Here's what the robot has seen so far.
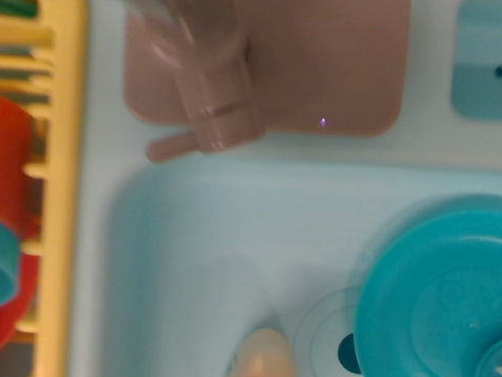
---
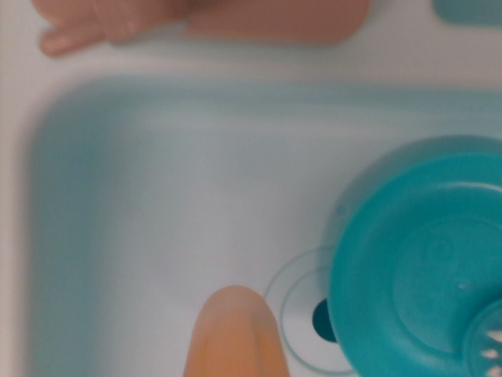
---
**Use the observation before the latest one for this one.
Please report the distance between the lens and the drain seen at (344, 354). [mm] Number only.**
276

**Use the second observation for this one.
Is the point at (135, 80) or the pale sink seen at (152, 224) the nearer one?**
point at (135, 80)

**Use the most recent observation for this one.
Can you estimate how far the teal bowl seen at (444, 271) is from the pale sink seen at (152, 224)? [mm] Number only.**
109

